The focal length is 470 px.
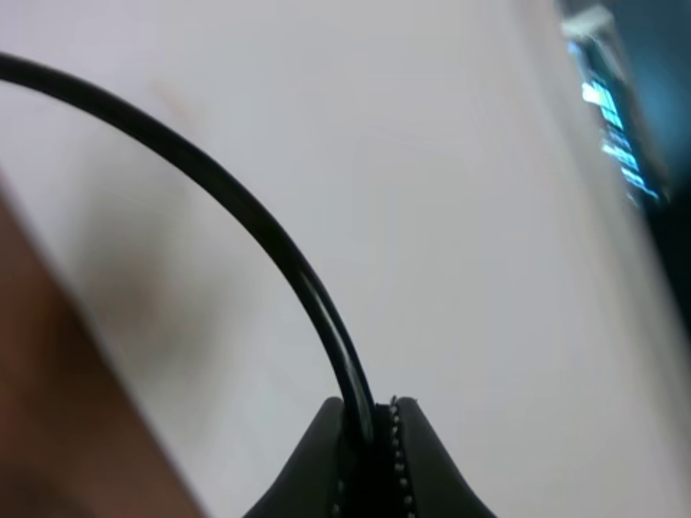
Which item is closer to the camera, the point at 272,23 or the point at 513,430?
the point at 272,23

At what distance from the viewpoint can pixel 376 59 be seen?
0.243 meters

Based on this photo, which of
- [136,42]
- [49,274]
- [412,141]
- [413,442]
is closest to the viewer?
[413,442]

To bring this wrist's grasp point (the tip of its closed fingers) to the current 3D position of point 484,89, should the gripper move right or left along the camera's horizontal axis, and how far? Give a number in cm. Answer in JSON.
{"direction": "right", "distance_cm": 6.6}

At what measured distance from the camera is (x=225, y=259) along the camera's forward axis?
1.032 feet

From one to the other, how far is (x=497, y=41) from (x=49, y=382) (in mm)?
357

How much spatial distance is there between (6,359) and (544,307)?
1.120 feet

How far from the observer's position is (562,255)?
0.812ft

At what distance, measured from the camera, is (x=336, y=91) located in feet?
0.837

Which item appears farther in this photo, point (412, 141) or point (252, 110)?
point (252, 110)

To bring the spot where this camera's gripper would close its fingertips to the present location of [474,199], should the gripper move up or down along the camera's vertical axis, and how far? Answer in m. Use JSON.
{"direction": "up", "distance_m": 0.066}

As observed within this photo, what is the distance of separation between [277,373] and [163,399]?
113 millimetres

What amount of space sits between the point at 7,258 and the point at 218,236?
15.6 centimetres

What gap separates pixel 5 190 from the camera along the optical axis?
353 millimetres

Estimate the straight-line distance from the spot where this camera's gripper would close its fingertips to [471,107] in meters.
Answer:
0.190

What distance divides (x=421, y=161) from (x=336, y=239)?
6.9cm

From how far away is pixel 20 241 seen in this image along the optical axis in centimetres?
35.0

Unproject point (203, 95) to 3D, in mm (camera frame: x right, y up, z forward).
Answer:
(-85, 98, 285)

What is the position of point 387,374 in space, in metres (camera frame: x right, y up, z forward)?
(0.027, -0.073, 0.296)

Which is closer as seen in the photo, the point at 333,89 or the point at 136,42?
the point at 333,89

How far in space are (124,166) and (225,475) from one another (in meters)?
0.248

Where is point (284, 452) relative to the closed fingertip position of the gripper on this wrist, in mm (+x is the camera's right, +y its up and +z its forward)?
(-49, -109, 252)

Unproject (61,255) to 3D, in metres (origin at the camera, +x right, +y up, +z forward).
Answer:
(-0.218, 0.003, 0.370)

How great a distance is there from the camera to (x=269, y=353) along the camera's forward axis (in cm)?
32.4

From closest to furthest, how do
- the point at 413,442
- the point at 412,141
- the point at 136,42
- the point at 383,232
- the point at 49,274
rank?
the point at 413,442 < the point at 412,141 < the point at 383,232 < the point at 136,42 < the point at 49,274

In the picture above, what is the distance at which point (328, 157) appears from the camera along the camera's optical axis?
0.268 metres

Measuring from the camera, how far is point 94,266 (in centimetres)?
36.1
